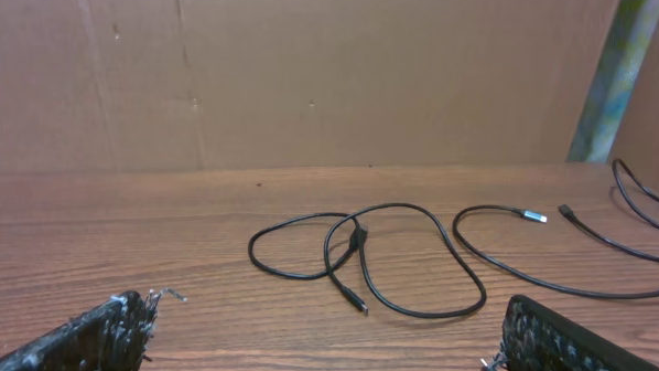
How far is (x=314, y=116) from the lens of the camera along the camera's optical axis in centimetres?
59.9

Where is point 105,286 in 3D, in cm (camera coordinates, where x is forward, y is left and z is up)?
(36.7, 23.0, -10.3)

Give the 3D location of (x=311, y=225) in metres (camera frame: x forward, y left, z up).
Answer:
(0.468, 0.024, -0.052)

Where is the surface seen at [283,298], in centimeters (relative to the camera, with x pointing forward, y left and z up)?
(35.0, 4.5, -11.0)

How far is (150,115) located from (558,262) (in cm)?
61.7

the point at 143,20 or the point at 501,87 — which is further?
the point at 501,87

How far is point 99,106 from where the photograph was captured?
1.897 feet

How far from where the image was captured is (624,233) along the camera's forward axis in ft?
1.47

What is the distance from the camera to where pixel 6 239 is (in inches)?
17.50

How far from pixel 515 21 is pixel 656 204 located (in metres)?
0.34

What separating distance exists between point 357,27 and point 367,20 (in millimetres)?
18

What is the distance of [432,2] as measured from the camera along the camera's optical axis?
1.744ft

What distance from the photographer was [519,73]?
0.58 meters

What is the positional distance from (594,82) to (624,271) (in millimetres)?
364

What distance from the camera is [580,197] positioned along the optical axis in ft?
1.75

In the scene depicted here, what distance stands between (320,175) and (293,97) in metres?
0.14

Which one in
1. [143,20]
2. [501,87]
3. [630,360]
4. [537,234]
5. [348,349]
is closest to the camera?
[630,360]

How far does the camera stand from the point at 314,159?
63.2cm

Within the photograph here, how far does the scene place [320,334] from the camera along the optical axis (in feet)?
1.03

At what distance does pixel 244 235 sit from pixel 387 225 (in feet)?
0.60

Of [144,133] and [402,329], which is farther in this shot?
[144,133]

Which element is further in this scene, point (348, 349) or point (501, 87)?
point (501, 87)

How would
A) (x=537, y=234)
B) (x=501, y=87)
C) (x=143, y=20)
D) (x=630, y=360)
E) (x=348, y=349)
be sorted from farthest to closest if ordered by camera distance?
(x=501, y=87) > (x=143, y=20) > (x=537, y=234) > (x=348, y=349) > (x=630, y=360)
